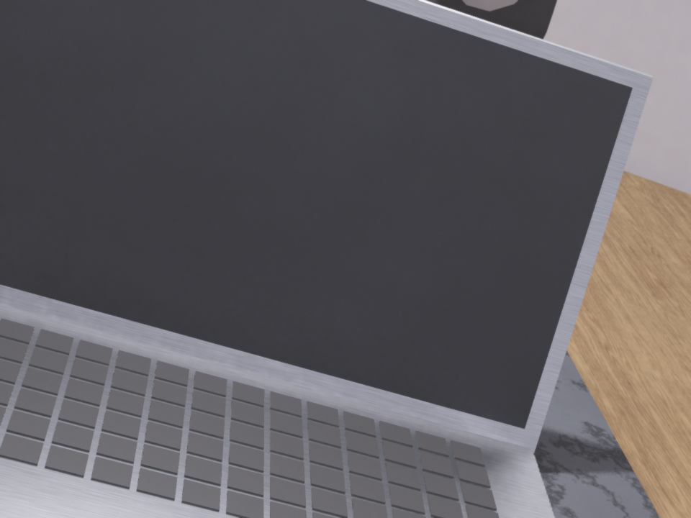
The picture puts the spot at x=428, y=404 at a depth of 0.691 metres.
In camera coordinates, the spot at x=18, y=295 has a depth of 0.654 metres.
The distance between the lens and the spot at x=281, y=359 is 0.676 metres.
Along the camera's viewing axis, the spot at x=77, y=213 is 0.653 metres out.
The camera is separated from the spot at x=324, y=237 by 0.673 metres.
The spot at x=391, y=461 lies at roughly 0.641 metres from the camera.
